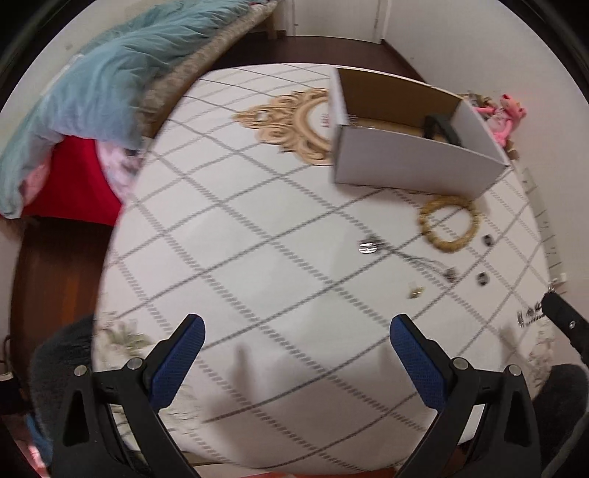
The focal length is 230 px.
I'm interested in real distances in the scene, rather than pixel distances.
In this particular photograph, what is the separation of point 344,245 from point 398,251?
49 millimetres

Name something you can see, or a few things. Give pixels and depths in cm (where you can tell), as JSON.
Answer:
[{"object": "box", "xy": [412, 162], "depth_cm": 16.7}, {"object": "bracelet", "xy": [447, 226]}]

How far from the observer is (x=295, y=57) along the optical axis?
121.4cm

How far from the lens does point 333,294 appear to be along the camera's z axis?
6.70 inches

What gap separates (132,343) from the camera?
0.153 meters

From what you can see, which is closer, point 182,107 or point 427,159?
point 427,159

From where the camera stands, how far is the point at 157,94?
0.338m

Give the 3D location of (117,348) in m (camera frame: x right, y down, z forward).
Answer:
(-0.170, 0.094, 0.150)

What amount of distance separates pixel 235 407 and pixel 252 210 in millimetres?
167

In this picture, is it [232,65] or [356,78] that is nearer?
[356,78]

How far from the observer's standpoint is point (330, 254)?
0.598 feet

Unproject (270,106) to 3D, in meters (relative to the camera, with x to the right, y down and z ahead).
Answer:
(-0.035, -0.193, 0.259)

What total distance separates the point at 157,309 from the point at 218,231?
0.295ft

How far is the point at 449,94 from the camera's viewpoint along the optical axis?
181mm

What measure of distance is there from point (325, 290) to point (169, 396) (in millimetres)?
132

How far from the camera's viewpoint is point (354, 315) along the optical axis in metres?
0.164

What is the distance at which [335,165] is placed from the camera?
18.8 cm
